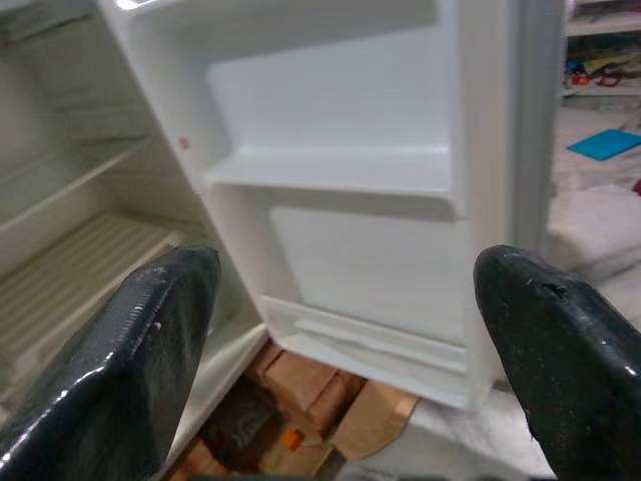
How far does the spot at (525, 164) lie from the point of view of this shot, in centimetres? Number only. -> 38
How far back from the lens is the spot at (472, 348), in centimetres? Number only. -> 44
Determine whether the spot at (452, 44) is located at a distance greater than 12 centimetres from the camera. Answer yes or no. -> Yes.
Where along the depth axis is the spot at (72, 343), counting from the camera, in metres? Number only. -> 0.06
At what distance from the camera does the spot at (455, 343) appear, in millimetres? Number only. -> 508
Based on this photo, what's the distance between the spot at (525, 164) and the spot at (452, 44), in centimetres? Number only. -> 16
